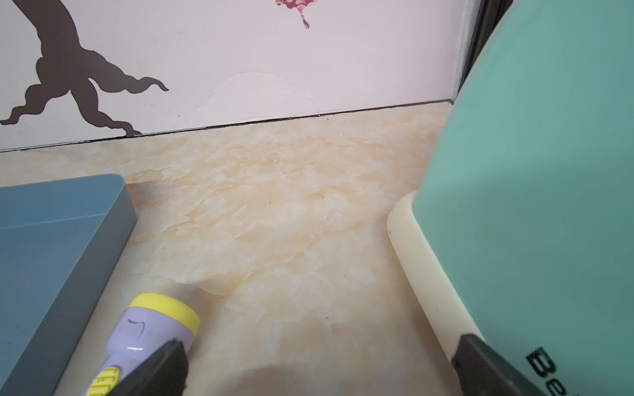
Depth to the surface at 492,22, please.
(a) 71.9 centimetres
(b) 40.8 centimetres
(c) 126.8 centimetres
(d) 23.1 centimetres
b
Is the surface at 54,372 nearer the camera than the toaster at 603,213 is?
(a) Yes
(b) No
b
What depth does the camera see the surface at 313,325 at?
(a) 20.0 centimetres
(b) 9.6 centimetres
a
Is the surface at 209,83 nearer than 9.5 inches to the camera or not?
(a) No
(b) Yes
a
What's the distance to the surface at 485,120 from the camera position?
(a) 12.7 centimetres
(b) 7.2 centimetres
a
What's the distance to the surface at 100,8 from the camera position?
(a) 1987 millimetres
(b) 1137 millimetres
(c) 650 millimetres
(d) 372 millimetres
d
